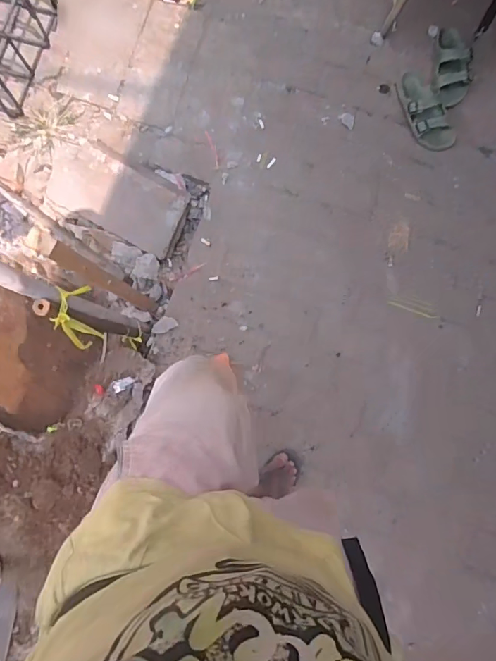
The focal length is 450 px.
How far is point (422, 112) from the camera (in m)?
1.27
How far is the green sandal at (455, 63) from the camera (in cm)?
129.3
